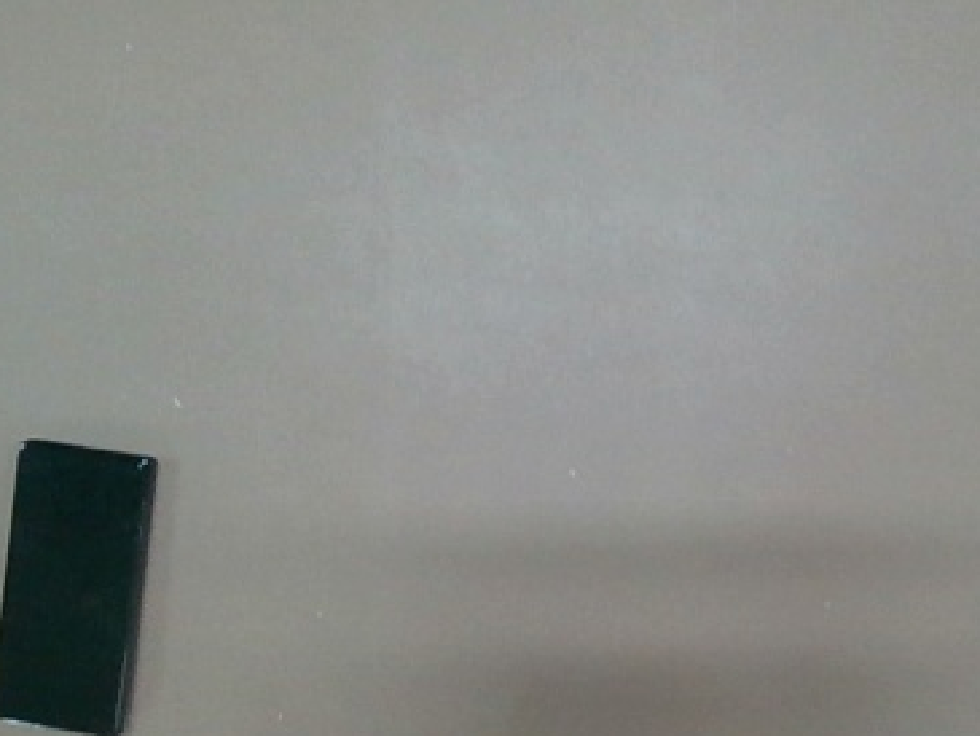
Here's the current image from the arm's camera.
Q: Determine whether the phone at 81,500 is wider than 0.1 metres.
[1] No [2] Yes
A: 1
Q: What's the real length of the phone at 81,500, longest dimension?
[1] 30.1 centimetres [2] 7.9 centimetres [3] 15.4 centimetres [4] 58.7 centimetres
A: 3
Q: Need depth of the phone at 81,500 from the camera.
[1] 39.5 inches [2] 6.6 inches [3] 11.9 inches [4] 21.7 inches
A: 4
